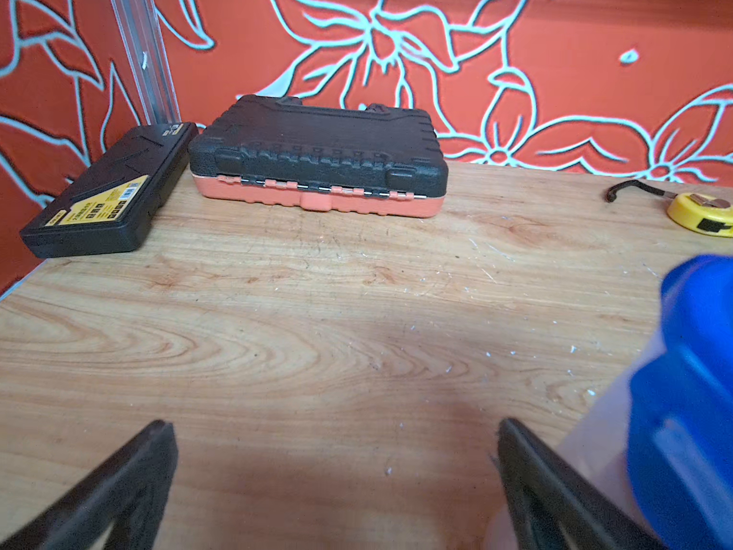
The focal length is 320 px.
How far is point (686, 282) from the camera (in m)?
0.068
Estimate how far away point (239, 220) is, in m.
0.331
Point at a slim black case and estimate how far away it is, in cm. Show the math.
Position in the image: (373, 149)
Endpoints: (202, 134), (443, 156)
Apparent span = sqrt((443 - 202)^2 + (156 - 134)^2) = 242 px
Actual span ≈ 25.2 cm
Distance from the camera = focal length * actual span / apparent span = 320 * 25.2 / 242 = 33.3 cm
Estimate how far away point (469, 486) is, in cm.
16.5
